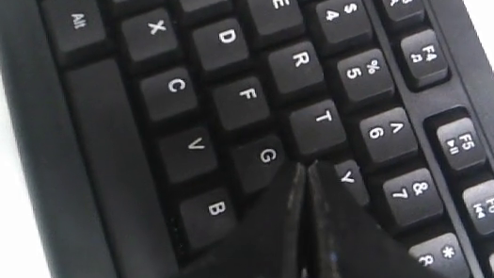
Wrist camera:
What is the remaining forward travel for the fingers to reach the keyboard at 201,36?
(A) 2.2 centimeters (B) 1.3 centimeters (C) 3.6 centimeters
C
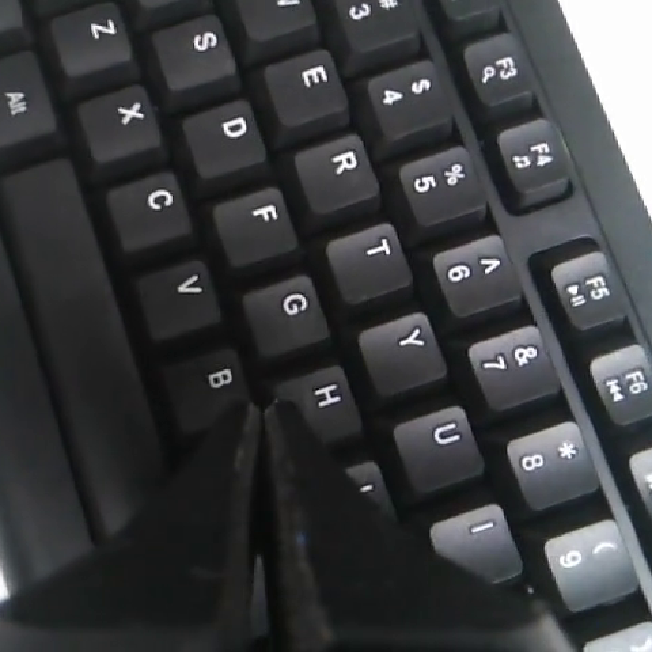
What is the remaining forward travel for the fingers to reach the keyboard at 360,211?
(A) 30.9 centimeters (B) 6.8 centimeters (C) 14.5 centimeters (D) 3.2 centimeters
D
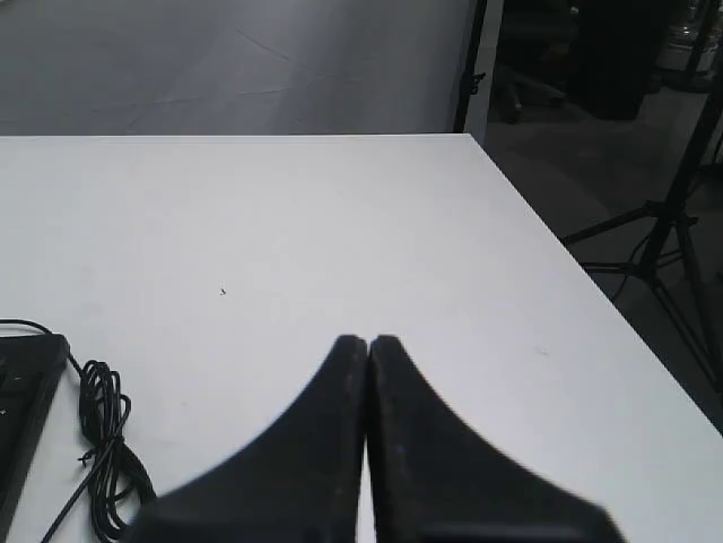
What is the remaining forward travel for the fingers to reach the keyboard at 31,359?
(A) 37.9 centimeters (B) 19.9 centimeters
B
